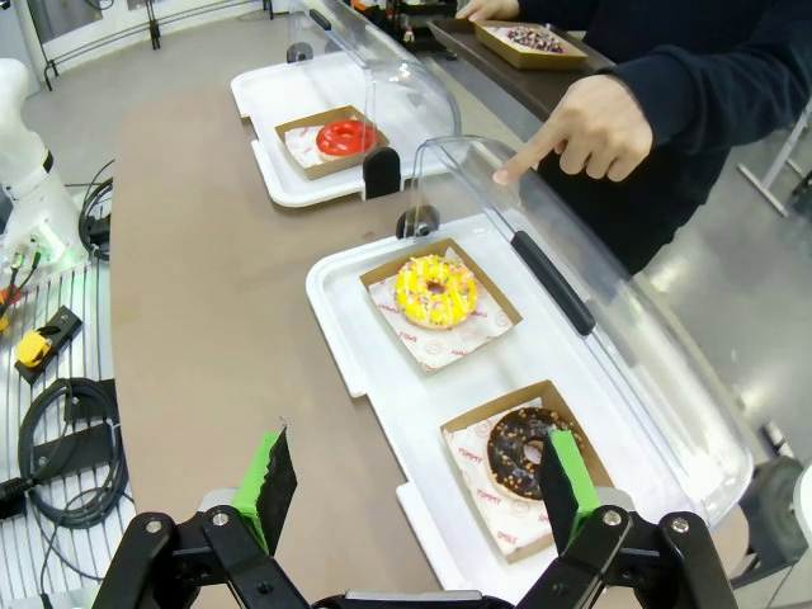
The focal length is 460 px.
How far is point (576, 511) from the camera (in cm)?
9.8
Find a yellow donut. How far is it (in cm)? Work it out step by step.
Position in the image: (435, 288)
Opposite edges: (395, 292), (476, 292)
Apparent size = 476 − 395 = 81 px
True size ≈ 9.1 cm
Depth = focal length × true size / apparent size = 460 × 9.1 / 81 = 51.7 cm
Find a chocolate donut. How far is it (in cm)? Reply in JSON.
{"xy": [525, 425], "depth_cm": 42.2}
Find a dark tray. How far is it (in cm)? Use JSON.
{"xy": [537, 89], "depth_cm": 50.4}
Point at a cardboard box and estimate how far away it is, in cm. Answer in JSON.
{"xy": [523, 57], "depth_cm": 52.3}
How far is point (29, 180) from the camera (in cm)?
58.9
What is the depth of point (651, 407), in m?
0.282
